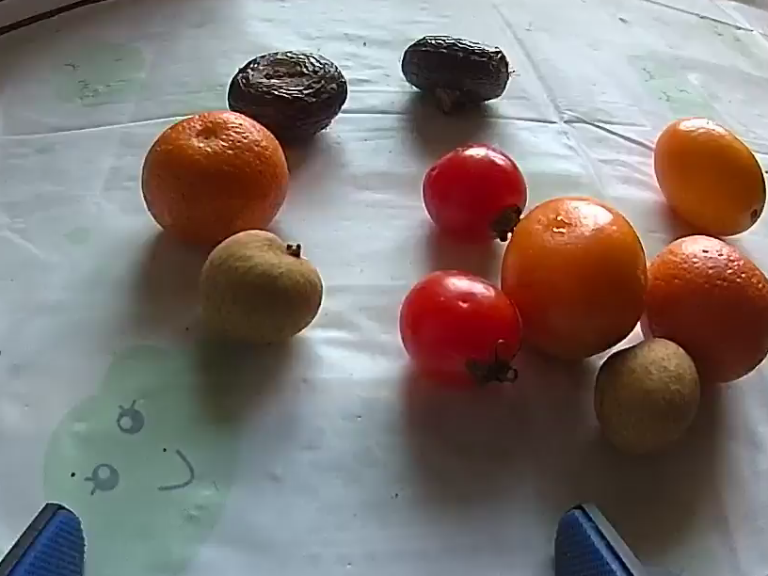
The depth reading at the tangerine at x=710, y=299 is eleven centimetres.
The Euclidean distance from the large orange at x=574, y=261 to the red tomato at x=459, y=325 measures three centimetres.
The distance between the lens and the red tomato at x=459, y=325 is twelve centimetres.
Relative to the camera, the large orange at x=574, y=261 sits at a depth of twelve centimetres.
